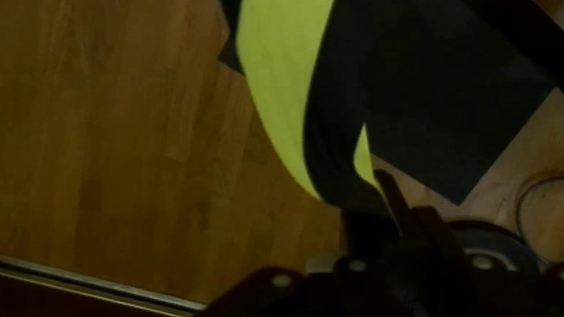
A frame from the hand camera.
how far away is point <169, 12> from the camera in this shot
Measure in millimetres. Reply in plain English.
Measured from the camera, point <169, 12> is 1049 millimetres away.
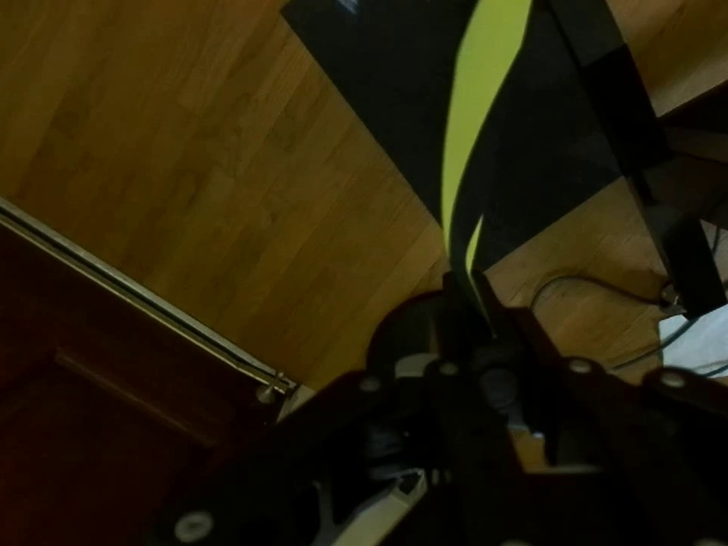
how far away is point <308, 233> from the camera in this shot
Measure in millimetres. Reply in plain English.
Measured from the camera, point <308, 233> is 1083 millimetres away.
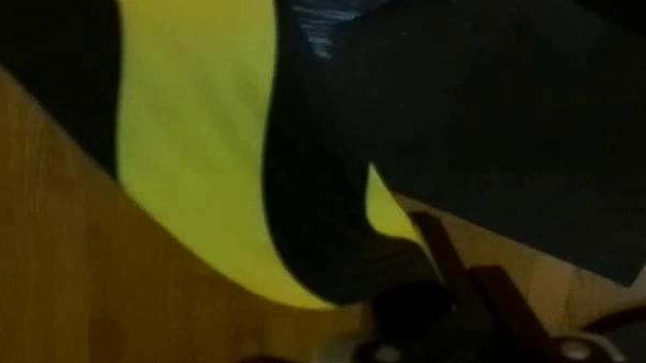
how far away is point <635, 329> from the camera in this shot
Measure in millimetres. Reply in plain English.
Measured from the camera, point <635, 329> is 1187 millimetres away.
